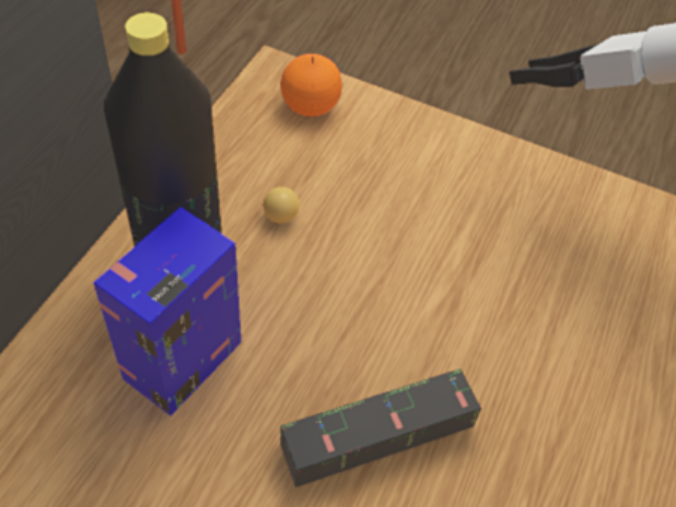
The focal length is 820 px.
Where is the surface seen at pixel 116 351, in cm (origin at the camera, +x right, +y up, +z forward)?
(-19.8, -8.8, 73.4)

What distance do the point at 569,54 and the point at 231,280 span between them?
16.64 inches

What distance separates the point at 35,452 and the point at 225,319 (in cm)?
20.6

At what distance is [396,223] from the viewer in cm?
92.0

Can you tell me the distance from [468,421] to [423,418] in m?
0.05

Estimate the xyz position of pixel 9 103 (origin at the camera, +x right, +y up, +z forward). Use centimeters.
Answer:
(-44.2, 20.3, 110.4)

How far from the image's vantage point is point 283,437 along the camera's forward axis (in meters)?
0.72

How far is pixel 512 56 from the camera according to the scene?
2.52m

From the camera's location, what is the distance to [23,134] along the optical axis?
1.16 meters

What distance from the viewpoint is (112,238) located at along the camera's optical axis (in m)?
0.88

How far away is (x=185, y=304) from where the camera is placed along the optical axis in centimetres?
66.8

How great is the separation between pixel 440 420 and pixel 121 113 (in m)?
0.38

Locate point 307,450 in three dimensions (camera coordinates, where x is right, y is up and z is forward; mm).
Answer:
(-26, -170, 709)

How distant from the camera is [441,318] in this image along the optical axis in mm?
848

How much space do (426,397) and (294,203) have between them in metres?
0.27

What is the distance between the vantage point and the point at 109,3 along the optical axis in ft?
8.37

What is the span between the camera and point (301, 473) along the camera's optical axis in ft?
2.32
